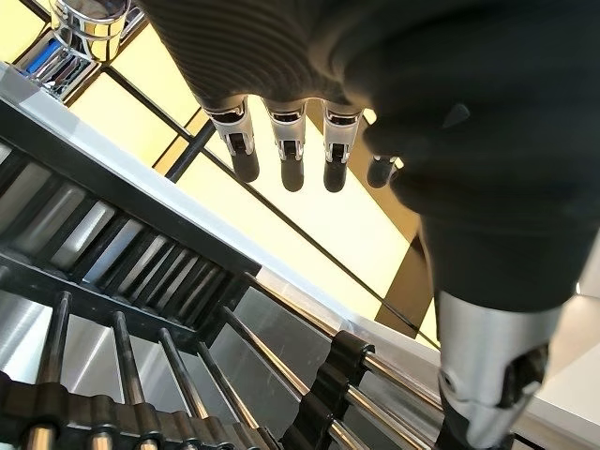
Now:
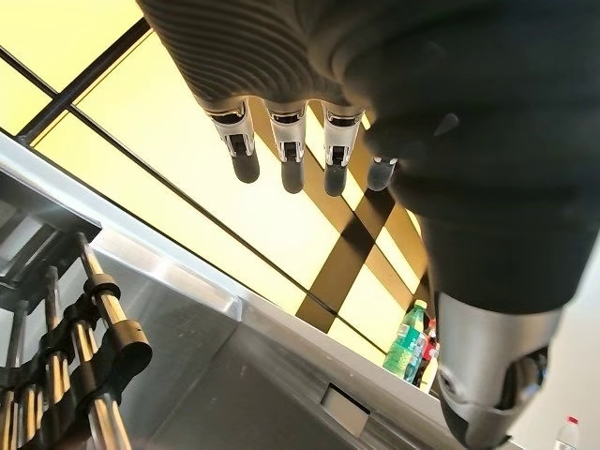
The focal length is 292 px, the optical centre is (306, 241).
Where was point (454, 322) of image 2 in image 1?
on the gripper
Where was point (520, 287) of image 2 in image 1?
on the gripper
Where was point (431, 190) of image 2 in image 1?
on the gripper
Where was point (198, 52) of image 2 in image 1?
on the gripper
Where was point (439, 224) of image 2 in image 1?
on the gripper
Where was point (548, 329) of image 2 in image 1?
on the gripper
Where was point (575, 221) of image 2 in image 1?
on the gripper
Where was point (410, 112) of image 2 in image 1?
on the gripper
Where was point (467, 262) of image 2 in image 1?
on the gripper
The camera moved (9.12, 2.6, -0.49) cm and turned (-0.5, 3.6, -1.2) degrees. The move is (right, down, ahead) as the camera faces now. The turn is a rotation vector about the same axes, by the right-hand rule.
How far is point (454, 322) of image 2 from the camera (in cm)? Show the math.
Same point in image 1: it moves with the camera, so can't triangulate
Depth by eye ≈ 7.7 cm
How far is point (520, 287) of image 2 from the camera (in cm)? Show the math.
Same point in image 1: it moves with the camera, so can't triangulate
Depth by eye ≈ 6.3 cm
